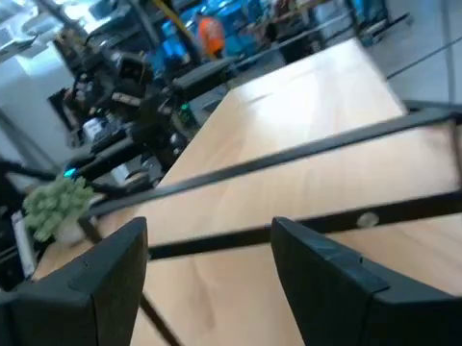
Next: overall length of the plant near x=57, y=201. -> It measures roughly 14.6 cm.
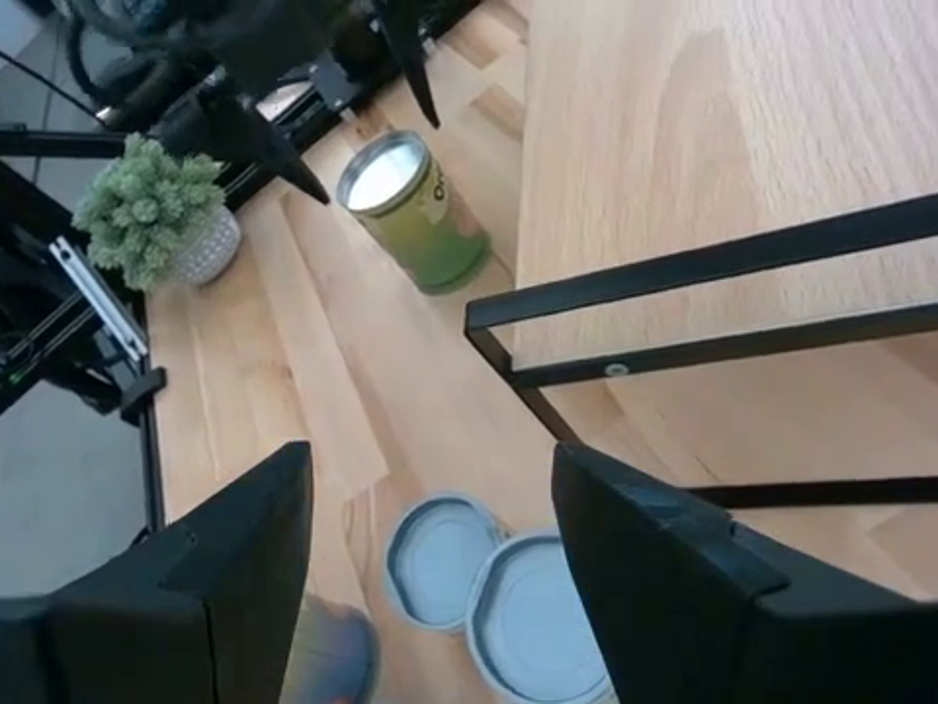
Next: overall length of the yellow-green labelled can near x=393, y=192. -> It measures roughly 11.7 cm.
